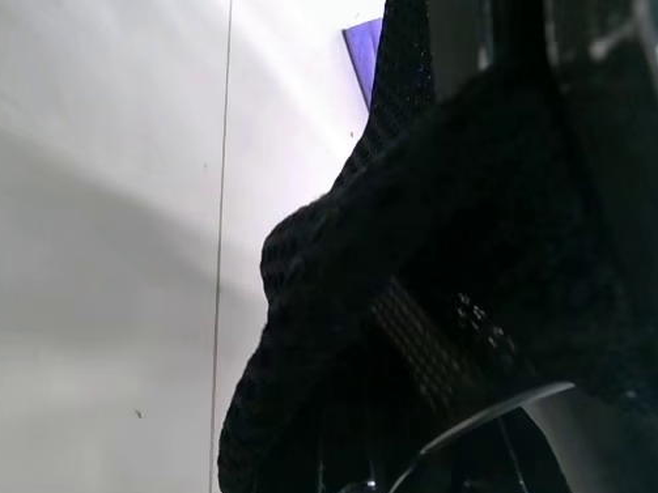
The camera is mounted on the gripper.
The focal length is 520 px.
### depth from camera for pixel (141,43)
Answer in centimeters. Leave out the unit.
21.0

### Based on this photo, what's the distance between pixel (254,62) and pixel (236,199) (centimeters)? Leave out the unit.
9.4

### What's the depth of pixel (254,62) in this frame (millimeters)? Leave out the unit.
298

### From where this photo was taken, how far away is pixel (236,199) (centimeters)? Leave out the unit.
25.1

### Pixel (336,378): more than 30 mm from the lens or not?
Yes.

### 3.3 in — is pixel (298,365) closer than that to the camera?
Yes.

